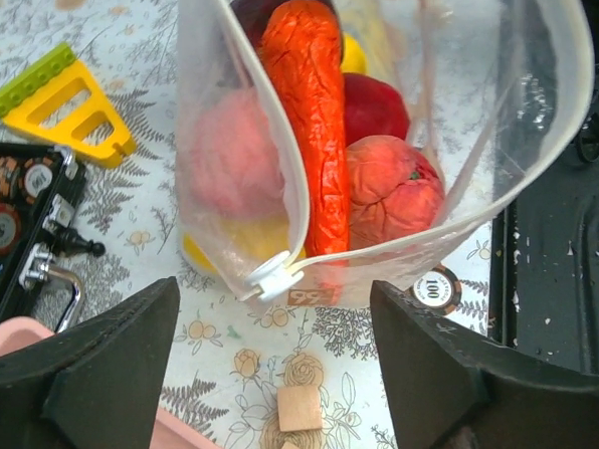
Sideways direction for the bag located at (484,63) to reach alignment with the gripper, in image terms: left.
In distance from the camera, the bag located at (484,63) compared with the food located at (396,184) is farther.
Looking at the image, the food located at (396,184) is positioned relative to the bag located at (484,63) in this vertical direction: down.
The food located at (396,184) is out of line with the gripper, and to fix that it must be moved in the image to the left.
